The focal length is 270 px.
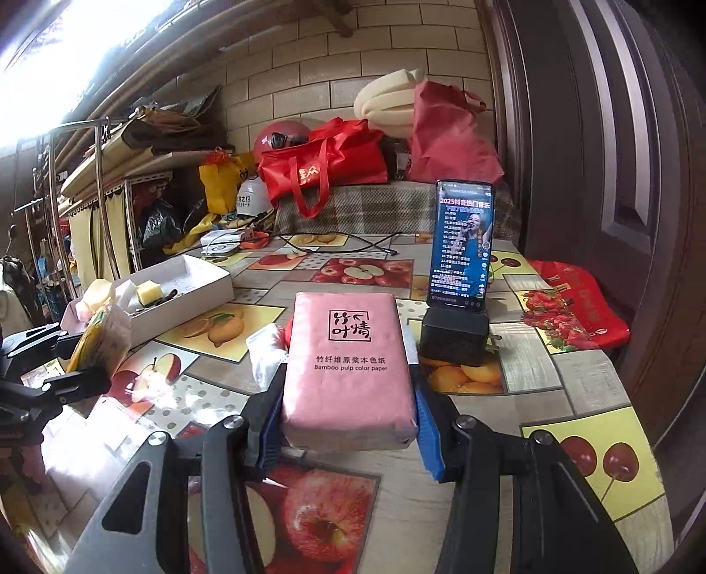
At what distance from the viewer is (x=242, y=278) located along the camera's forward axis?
47.4 centimetres

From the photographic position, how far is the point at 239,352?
276 mm

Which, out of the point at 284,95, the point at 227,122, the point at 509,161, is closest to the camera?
the point at 509,161

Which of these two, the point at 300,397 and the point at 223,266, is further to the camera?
the point at 223,266

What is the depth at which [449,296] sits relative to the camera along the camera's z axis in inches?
12.44

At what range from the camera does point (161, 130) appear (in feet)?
2.340

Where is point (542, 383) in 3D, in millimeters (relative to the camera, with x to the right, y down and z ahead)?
(175, 77, 193)

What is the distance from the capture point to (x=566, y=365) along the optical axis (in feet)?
0.655

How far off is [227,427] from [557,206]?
82.2 centimetres

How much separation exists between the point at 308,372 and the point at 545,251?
0.775 m

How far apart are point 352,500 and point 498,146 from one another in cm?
96.9

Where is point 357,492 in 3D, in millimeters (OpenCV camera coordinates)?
(5, 119, 137)

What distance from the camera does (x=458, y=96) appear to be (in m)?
0.626

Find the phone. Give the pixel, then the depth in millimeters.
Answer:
(461, 245), 300 millimeters

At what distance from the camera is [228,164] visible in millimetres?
918

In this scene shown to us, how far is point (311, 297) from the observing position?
4.87 inches

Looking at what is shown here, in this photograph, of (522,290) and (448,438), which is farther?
(522,290)

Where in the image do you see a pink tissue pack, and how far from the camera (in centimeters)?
(349, 367), 10.1 centimeters

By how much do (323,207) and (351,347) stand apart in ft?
2.446
